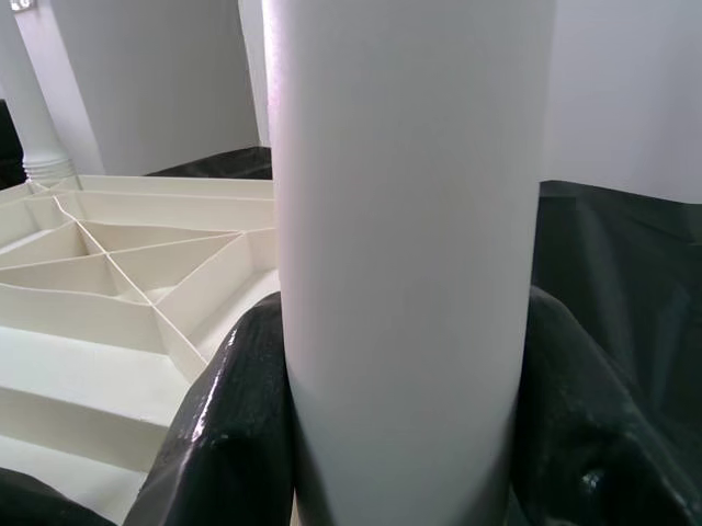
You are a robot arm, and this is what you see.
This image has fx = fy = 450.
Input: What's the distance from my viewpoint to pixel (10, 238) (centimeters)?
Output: about 43.9 centimeters
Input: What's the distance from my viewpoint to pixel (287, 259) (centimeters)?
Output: about 6.2 centimeters
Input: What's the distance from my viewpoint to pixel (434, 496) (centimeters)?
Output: about 6.1 centimeters
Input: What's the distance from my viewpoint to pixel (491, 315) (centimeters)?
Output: about 5.7 centimeters
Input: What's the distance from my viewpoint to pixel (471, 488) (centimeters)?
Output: about 6.1 centimeters
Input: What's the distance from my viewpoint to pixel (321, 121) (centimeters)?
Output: about 5.6 centimeters
